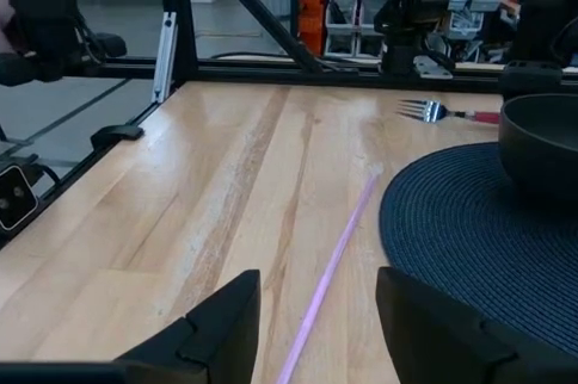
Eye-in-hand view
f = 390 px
<question>Is the pink straw seen at 282,383 less than 29 cm away from the gripper tips or not? (yes/no)</question>
<answer>yes</answer>
